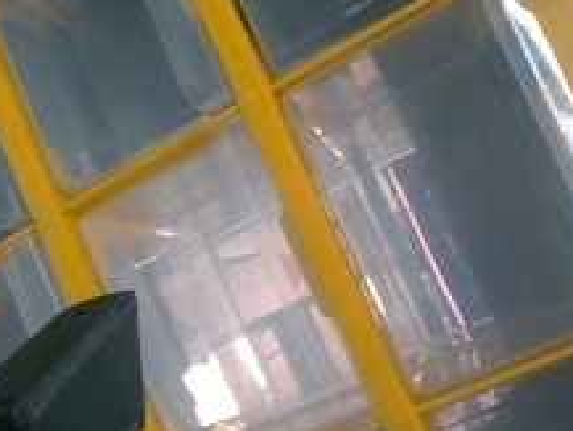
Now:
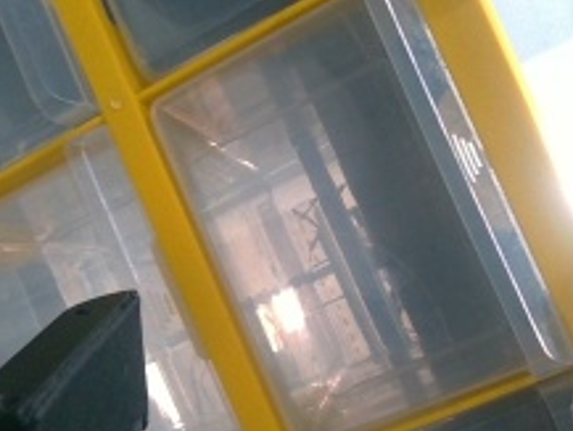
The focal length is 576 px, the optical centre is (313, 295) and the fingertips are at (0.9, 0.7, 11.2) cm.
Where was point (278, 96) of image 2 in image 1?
[393, 83]
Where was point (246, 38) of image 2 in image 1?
[371, 33]
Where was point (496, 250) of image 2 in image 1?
out of view
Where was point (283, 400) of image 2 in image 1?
[398, 353]
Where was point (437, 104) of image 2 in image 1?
[546, 85]
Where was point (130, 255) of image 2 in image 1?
[261, 225]
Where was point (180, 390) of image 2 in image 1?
[302, 351]
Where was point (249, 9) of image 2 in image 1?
[363, 9]
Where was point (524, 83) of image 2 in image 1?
out of view
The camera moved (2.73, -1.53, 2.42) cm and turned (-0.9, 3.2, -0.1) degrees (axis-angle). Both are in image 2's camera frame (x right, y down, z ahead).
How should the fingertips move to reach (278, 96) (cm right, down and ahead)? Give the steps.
Same point in image 1: (393, 83)
Lens distortion: small
Corrected for the turn = (393, 83) rotated by (0.9, -3.2, 0.1) degrees = (361, 74)
Disparity in x = 361 - 278 = 83 px
Pixels from centre = 361 - 313 = 48 px
Depth = (focal length * move right - pixels from centre * move ahead) / disparity = (576 * 2.73 - 48 * 2.42) / 83 = (1572.48 - 116.16) / 83 = 1456.32 / 83 = 17.5 cm
Right of the camera = (x - centre x) * depth / focal length = (278 - 313) * 17.5 / 576 = -1.1 cm
Down from the camera = (y - centre y) * depth / focal length = (96 - 295) * 17.5 / 576 = -6.0 cm
From the fingertips = (right, down, depth) - fingertips = (-1.1, -6.0, 17.5) - (0.9, 0.7, 11.2) = (-2.0, -6.7, 6.3) cm
Is that point where the fingertips would close? no
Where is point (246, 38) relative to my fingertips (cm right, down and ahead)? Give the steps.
Same point in image 1: (371, 33)
Lens distortion: small
Corrected for the turn = (371, 33) rotated by (0.9, -3.2, 0.1) degrees = (339, 23)
Disparity in x = 339 - 246 = 93 px
Pixels from centre = 339 - 313 = 26 px
Depth = (focal length * move right - pixels from centre * move ahead) / disparity = (576 * 2.73 - 26 * 2.42) / 93 = (1572.48 - 62.92) / 93 = 1509.56 / 93 = 16.2 cm
Right of the camera = (x - centre x) * depth / focal length = (246 - 313) * 16.2 / 576 = -1.9 cm
Down from the camera = (y - centre y) * depth / focal length = (38 - 295) * 16.2 / 576 = -7.2 cm
From the fingertips = (right, down, depth) - fingertips = (-1.9, -7.2, 16.2) - (0.9, 0.7, 11.2) = (-2.8, -7.9, 5.0) cm
Is that point where the fingertips would close? no
